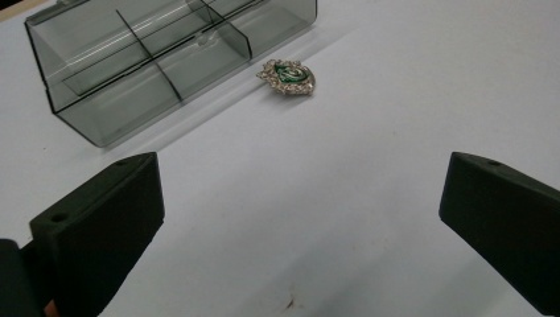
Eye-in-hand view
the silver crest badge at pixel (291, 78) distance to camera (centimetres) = 18.9
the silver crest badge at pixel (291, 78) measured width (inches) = 1.5
